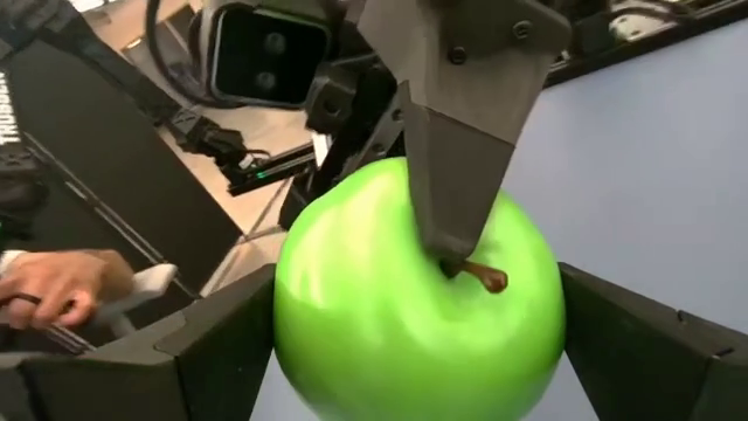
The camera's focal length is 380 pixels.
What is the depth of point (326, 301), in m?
0.079
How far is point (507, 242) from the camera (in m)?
0.088
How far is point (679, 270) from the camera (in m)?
0.232
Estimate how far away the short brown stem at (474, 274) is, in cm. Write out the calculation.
Physical span ≈ 1.4 cm
Opposite edges: (443, 264), (506, 285)
Span in pixels = sqrt((506 - 443)^2 + (285 - 264)^2) = 66 px
Depth = focal length * physical span / span in pixels = 380 * 1.4 / 66 = 8.1 cm
